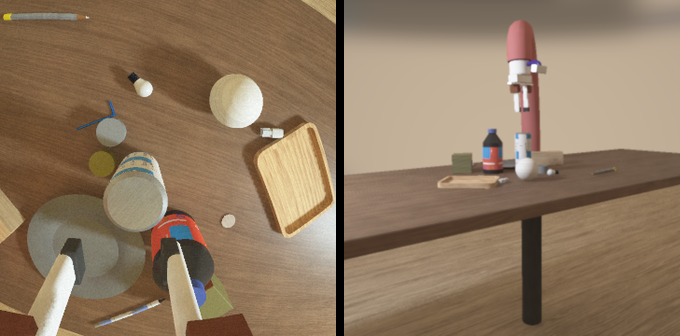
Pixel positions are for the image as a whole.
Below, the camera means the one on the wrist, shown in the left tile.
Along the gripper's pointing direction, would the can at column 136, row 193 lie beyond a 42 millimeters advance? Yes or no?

Yes.

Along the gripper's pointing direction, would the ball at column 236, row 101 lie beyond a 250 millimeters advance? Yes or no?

No.

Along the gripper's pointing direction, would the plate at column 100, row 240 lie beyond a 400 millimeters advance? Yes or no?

No.

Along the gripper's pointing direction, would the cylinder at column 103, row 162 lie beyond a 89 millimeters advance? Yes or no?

Yes.

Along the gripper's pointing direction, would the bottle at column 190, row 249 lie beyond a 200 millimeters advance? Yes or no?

No.

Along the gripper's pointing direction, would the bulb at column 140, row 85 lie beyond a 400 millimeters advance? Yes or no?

No.

